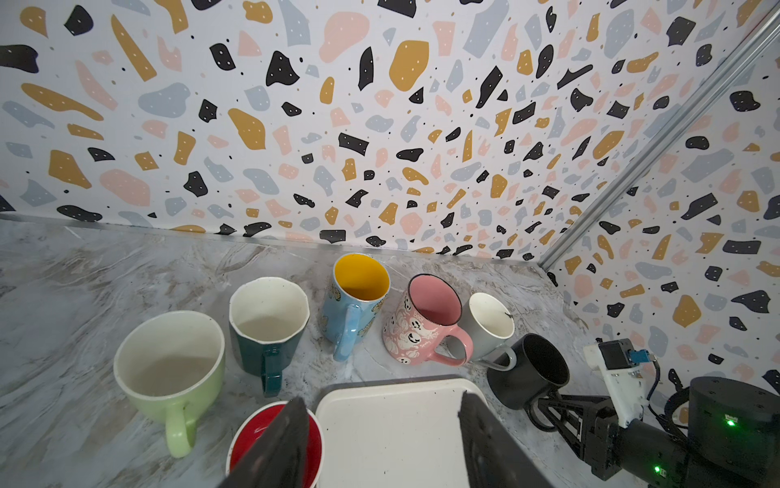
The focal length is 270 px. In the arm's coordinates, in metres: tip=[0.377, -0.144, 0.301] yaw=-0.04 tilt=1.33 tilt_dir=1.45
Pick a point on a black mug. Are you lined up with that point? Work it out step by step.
Black mug: pixel (532, 372)
Where the gripper would land if lowered straight down: below the image
Error right in the image ~ 0.306 m
Error up in the image ~ 0.162 m
Image right, in the arm's axes = (cos(yaw), sin(yaw)) = (cos(-0.04), sin(-0.04)) = (0.999, -0.040)
Image up, in the arm's axes = (-sin(yaw), cos(yaw)) = (0.040, 0.999)
Move = error right * image right + error up * image up = 0.306 * (0.999, -0.040) + 0.162 * (0.040, 0.999) = (0.312, 0.150) m
Goal = tip + move = (0.377, -0.144) + (0.312, 0.150) = (0.689, 0.006) m
Distance to move = sqrt(0.312**2 + 0.150**2) = 0.346 m
Lined up (within 0.02 m)? 0.346 >= 0.02, so no
